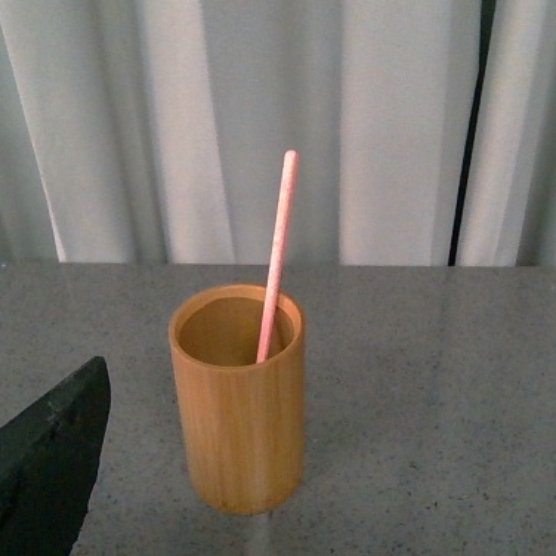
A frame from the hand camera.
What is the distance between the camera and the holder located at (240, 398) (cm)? 32.7 centimeters
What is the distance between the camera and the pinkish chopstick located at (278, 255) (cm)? 36.9 centimeters
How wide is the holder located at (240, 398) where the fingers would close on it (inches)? 3.0 inches
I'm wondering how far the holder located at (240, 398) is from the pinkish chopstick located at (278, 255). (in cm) 9.2 centimeters
